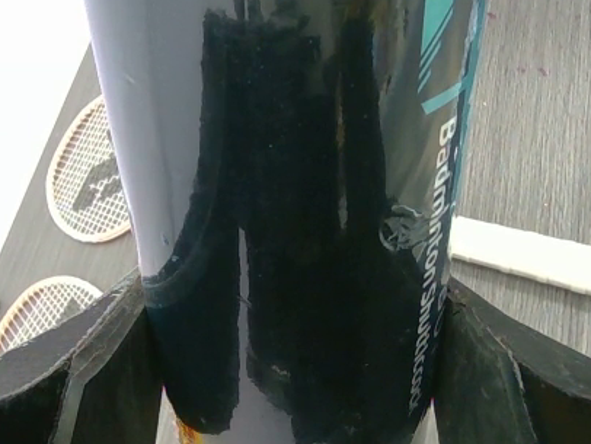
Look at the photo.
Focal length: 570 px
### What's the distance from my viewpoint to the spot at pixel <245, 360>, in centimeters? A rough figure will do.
Around 10 centimeters.

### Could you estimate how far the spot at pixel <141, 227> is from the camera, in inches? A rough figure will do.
Around 4 inches.

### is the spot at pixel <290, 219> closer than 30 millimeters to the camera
No.

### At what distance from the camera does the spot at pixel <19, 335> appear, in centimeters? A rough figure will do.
Around 62 centimeters.

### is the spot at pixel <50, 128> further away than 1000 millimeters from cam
No.

